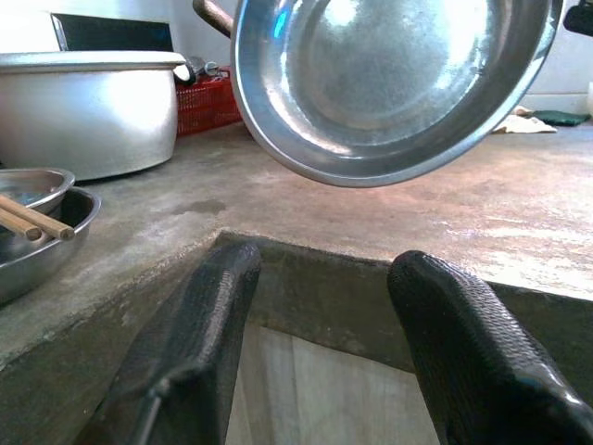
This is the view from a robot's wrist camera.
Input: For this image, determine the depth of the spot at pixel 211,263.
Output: It's 0.081 m away.
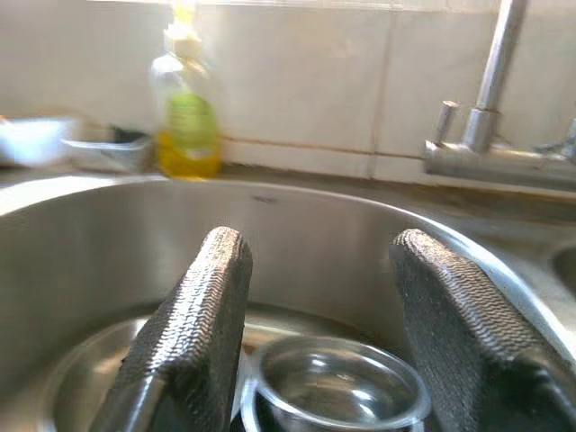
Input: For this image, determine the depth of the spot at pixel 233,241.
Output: It's 0.089 m away.
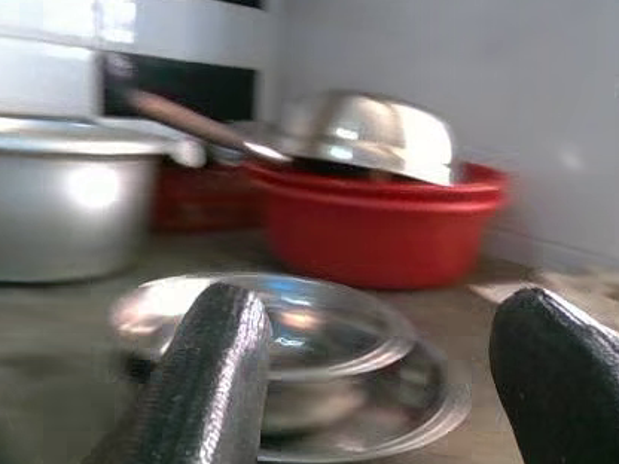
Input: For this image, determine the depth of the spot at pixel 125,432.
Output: It's 0.063 m away.
